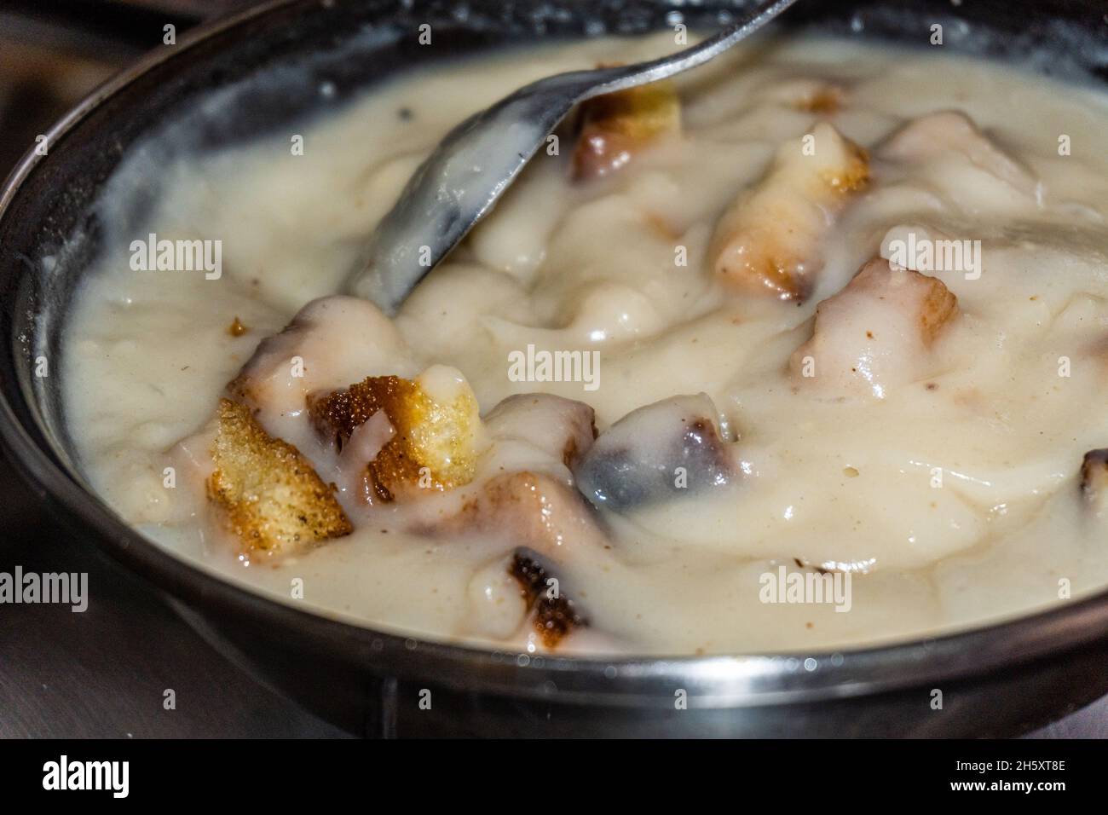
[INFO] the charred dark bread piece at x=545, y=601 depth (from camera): 11.1 in
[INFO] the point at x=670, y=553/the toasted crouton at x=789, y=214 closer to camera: the point at x=670, y=553
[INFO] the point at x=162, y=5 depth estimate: 17.7 in
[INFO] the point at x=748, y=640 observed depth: 11.0 in
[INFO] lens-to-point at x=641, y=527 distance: 12.0 in
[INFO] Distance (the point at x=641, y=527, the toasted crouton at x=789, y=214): 2.7 in
